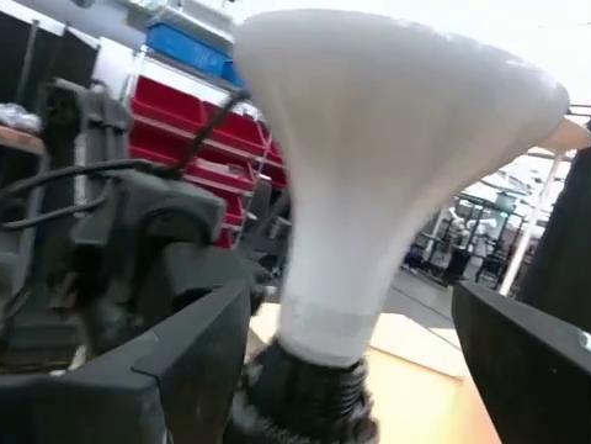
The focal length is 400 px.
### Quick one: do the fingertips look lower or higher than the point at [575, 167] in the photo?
Lower.

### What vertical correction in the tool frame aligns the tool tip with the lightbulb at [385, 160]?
3.4 cm up.

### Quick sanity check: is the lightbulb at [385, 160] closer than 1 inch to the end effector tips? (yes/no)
No.

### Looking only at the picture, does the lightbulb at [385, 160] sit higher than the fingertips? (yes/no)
Yes.

